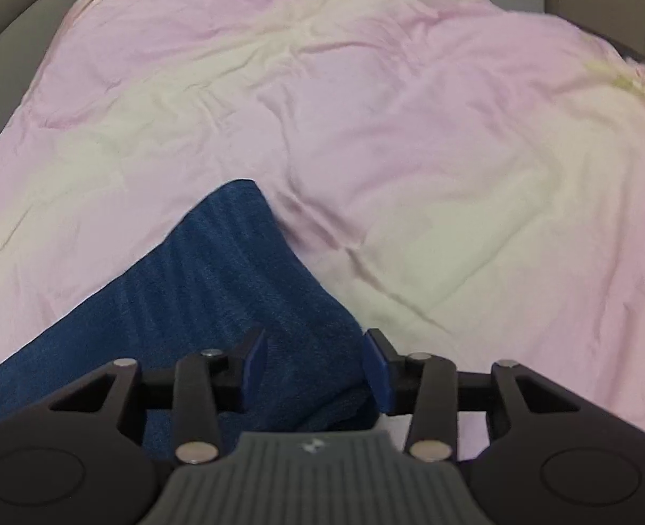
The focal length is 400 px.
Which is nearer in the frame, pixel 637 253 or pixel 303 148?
pixel 637 253

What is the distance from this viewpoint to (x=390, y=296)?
0.24 metres

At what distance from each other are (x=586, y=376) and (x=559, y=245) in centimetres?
8.8

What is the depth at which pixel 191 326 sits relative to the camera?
8.87 inches

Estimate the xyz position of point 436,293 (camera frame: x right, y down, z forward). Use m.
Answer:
(0.069, 0.019, 0.236)

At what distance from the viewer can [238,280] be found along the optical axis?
229 millimetres

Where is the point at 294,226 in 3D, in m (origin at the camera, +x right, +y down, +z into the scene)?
(-0.022, -0.028, 0.308)

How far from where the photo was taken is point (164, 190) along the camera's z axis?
38.6cm

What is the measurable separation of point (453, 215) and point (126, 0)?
31.51 inches

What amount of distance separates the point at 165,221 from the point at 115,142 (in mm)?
206

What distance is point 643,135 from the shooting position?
234 mm

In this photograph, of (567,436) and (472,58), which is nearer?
(567,436)

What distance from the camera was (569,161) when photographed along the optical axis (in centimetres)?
25.5

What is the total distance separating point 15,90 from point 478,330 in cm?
116.9

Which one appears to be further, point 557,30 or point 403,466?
point 557,30

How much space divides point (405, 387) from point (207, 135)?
0.39m

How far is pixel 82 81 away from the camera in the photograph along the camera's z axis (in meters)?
0.60

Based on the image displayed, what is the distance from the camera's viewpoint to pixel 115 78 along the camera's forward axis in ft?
1.88

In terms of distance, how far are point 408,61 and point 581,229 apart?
251mm

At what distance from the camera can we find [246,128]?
0.39 metres

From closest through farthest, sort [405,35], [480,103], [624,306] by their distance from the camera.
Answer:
[624,306] < [480,103] < [405,35]

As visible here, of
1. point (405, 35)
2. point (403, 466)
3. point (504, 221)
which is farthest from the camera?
point (405, 35)

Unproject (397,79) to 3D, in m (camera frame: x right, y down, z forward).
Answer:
(0.076, -0.181, 0.363)
